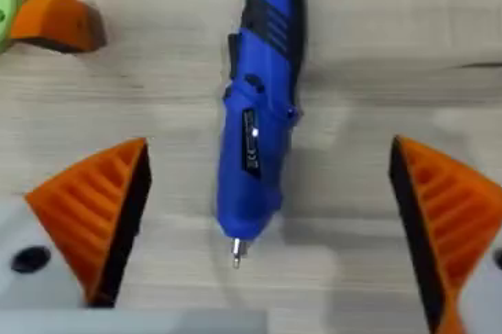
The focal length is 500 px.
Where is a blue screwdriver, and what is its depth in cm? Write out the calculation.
Location: (267, 44)
Opposite edges: (226, 112), (297, 118)
Size in the image = √((297 - 226)² + (118 - 112)²) = 71 px
True size ≈ 5.2 cm
Distance = focal length · true size / size in the image = 500 · 5.2 / 71 = 36.6 cm
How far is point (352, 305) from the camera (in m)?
0.396
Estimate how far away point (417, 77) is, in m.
0.388
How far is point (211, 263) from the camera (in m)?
0.402
